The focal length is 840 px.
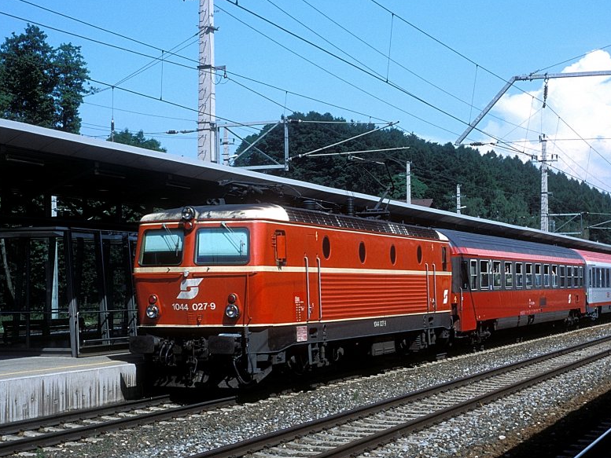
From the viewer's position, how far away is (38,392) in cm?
1337

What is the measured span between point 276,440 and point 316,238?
5.43m

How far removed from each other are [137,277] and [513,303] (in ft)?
48.8

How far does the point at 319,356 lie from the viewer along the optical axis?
16.2 metres

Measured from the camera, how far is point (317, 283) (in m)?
15.8

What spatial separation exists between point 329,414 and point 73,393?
4.23 m

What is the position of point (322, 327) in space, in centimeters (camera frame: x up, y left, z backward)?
(-186, -31, -1587)

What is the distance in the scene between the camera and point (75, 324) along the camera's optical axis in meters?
17.2

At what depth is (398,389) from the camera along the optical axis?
53.4 feet

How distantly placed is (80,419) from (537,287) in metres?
19.6

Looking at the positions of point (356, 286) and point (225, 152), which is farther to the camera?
point (225, 152)

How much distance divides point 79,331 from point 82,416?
20.7ft

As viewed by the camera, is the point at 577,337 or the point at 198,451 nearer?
the point at 198,451

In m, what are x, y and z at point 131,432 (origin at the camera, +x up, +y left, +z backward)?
(-2.86, 2.44, -11.86)

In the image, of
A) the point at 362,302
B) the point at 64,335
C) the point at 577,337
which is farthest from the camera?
the point at 577,337

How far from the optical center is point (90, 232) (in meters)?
19.4

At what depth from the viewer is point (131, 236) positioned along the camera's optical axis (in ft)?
68.8

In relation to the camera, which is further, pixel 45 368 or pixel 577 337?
pixel 577 337

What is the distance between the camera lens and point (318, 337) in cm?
1576

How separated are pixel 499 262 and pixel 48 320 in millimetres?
13322

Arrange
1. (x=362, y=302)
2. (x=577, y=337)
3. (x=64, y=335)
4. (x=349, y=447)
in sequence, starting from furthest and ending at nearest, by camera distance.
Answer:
1. (x=577, y=337)
2. (x=64, y=335)
3. (x=362, y=302)
4. (x=349, y=447)

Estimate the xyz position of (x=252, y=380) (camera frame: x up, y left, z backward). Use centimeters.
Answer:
(-265, 93, -1463)

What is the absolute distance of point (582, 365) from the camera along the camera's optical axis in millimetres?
20168
